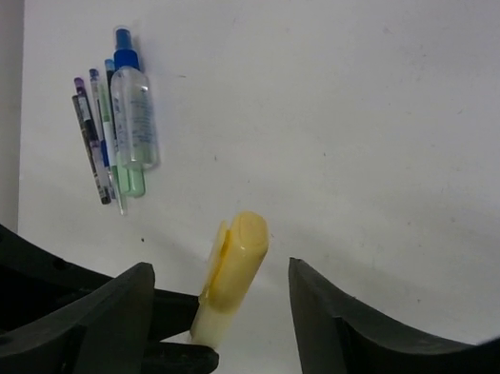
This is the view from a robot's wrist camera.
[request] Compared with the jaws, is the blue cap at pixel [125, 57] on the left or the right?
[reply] It's left for the blue cap at pixel [125, 57].
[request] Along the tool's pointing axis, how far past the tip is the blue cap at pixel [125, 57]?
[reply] 249 millimeters more.
